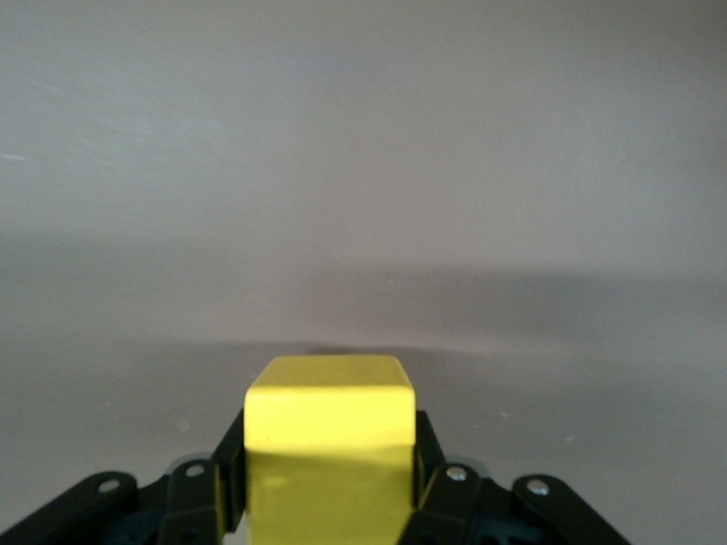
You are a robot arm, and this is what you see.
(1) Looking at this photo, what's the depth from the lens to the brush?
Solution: I don't see a brush.
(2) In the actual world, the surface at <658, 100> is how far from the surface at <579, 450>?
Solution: 171 mm.
